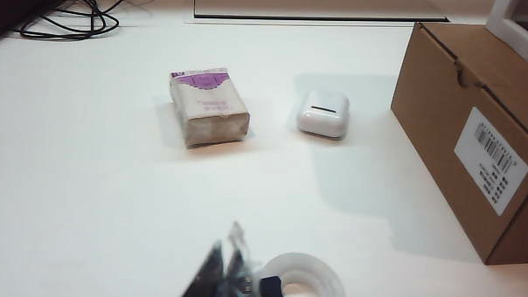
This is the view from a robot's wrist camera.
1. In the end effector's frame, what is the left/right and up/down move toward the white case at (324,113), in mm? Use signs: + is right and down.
(56, 88)
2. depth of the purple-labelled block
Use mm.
317
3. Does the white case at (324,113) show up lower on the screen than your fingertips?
no
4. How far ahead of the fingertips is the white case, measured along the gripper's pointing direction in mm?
224
